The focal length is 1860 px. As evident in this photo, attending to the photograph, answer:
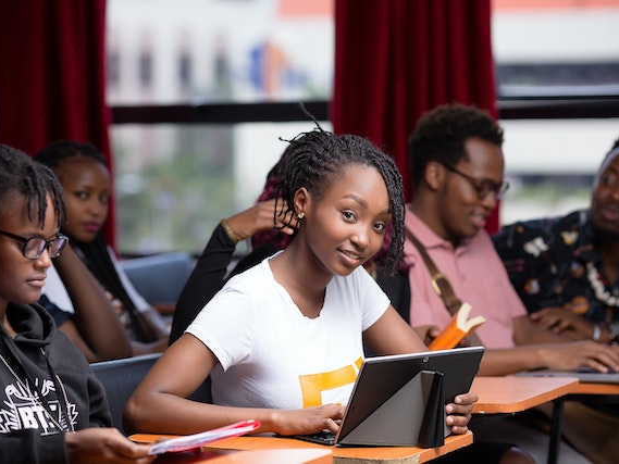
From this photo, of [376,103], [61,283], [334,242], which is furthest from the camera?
[376,103]

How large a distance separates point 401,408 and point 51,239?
75 cm

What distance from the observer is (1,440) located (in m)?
3.10

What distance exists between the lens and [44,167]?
12.3 feet

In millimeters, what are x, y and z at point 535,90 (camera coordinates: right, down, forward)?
(1041, -650, 8551)

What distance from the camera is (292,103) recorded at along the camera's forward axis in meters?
8.90

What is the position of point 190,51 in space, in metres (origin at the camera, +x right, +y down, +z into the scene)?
(-0.60, -0.92, 9.50)

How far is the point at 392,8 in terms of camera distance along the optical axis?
8.32 metres

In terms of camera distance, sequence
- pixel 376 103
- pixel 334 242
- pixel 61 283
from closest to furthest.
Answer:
pixel 334 242 → pixel 61 283 → pixel 376 103

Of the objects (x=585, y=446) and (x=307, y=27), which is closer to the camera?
(x=585, y=446)

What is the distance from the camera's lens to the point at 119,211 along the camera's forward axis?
9.59 metres

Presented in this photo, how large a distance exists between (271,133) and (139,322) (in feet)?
8.33

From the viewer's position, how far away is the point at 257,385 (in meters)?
3.94

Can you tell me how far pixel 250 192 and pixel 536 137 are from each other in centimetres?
159

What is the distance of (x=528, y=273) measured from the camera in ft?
22.2

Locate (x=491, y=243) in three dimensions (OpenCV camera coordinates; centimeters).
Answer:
(61, 4, 629)

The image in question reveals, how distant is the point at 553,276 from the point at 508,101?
1875mm

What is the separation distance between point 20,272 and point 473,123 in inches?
108

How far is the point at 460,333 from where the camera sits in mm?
4766

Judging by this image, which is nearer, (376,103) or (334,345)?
(334,345)

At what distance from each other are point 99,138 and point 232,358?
17.5 feet

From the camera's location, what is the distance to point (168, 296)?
26.0ft

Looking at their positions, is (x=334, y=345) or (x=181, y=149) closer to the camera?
(x=334, y=345)
